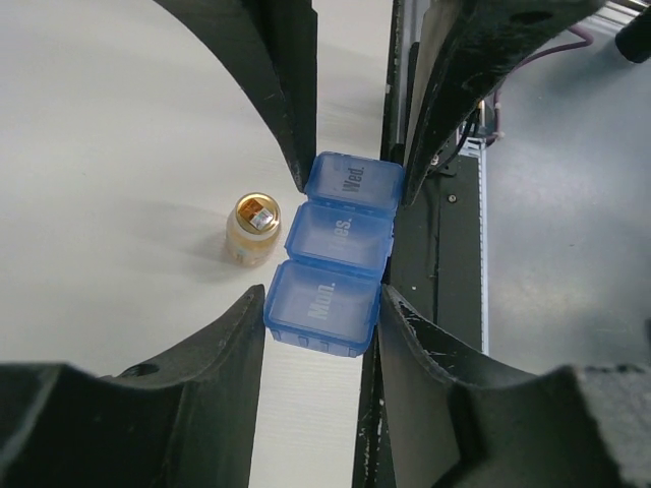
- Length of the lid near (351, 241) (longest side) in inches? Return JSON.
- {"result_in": 1.6}
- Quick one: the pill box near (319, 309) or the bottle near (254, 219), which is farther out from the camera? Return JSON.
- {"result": "bottle"}
